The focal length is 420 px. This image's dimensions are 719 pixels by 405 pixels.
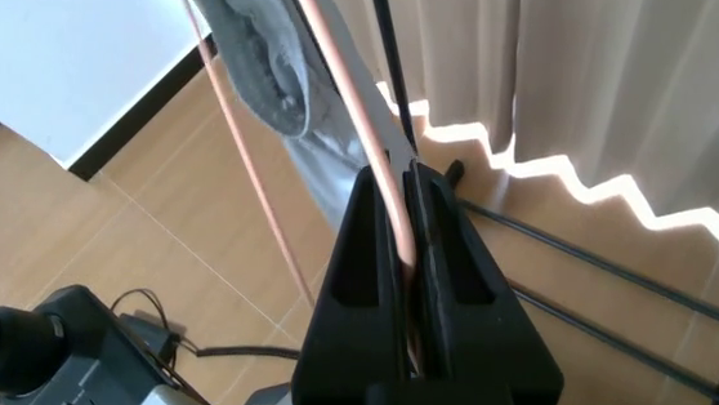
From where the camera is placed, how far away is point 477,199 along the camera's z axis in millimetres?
1141

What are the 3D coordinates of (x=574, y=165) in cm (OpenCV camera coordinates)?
(55.5, -9.5, 107.4)

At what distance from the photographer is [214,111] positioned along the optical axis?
5.121 feet

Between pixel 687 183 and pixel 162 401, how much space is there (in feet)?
3.610

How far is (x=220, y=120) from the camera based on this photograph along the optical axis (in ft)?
5.041

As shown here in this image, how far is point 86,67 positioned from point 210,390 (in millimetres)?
1208

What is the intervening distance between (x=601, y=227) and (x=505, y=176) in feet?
0.871

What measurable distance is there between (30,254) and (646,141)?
192.4 cm

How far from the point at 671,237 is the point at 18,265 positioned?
200.3 cm

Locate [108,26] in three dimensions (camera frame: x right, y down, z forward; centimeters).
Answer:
(-89.8, -63.0, 149.7)

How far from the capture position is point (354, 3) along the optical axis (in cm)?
94.1

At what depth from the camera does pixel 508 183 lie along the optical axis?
1.129 m

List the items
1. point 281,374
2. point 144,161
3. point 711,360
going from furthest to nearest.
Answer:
point 144,161 → point 281,374 → point 711,360

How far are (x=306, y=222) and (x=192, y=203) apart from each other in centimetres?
43.2

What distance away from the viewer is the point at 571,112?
94.0 cm

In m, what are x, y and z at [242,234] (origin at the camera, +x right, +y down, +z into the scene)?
(-0.360, 0.097, 1.308)

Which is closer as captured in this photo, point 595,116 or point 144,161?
point 595,116

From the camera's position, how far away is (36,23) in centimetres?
134.6

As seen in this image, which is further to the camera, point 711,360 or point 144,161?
point 144,161

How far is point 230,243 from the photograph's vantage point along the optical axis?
1308mm

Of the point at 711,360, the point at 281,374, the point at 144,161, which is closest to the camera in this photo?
the point at 711,360

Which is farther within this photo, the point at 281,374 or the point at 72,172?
the point at 72,172

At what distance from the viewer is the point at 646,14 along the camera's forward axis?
2.098ft
